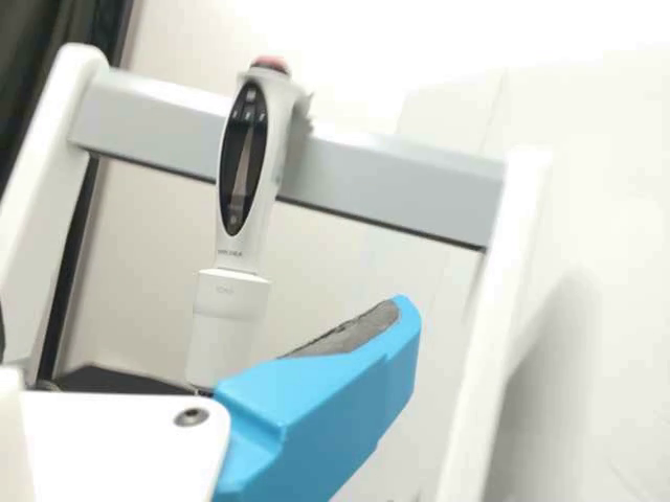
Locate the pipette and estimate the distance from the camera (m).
(249, 173), 0.23 metres
